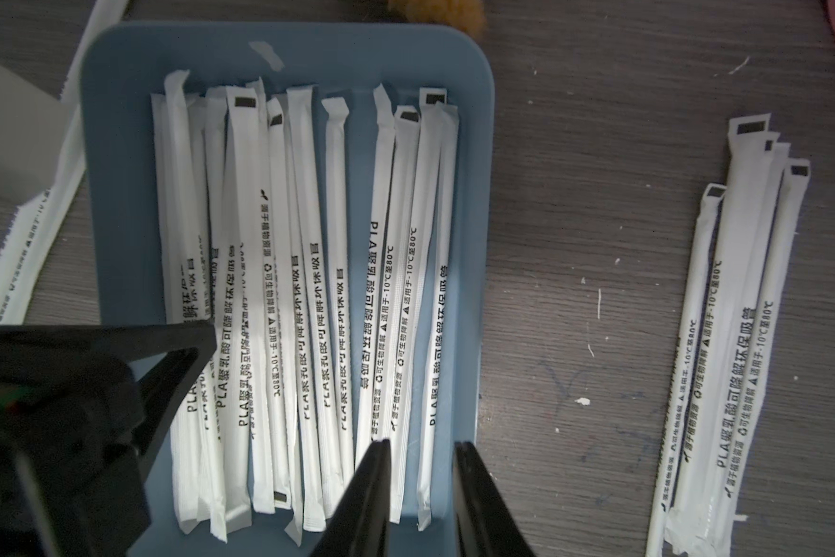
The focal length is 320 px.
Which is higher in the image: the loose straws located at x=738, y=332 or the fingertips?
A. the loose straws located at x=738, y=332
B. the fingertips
A
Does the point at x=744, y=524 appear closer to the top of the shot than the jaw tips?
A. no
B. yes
A
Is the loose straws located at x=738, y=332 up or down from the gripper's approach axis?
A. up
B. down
B
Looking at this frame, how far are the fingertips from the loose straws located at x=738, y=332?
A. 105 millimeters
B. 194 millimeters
B
